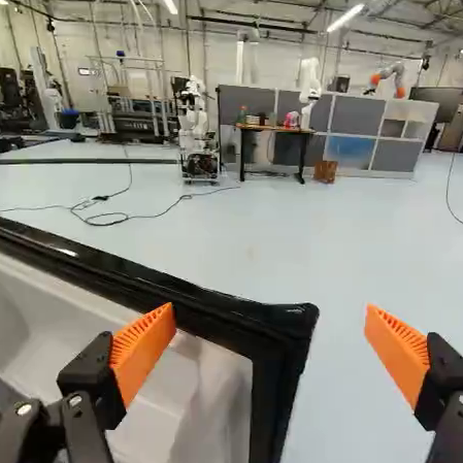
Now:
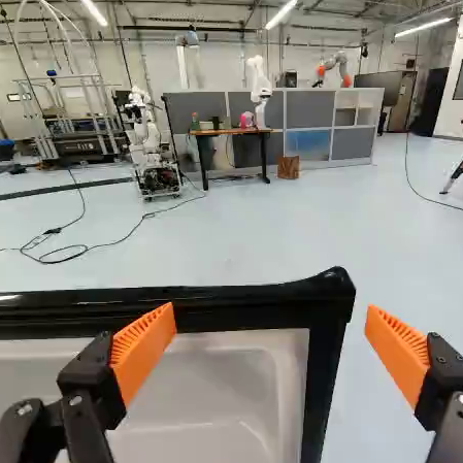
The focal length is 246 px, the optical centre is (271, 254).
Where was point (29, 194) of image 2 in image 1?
[85, 161]
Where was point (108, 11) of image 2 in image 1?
[180, 1]
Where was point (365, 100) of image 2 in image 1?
[417, 114]
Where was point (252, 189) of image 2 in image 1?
[285, 187]
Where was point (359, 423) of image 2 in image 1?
[343, 418]
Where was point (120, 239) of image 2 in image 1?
[156, 214]
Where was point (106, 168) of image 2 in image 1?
[156, 148]
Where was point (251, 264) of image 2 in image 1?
[270, 256]
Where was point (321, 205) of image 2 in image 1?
[350, 213]
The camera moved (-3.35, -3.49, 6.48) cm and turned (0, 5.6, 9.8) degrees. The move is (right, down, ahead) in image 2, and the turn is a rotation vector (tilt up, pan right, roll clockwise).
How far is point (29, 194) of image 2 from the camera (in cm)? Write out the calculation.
Same point in image 1: (85, 161)
Lens distortion: too large to triangulate
Estimated depth ≈ 333.5 cm
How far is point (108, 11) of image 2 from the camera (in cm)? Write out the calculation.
Same point in image 1: (180, 1)
Lens distortion: too large to triangulate
Estimated depth ≈ 580.7 cm
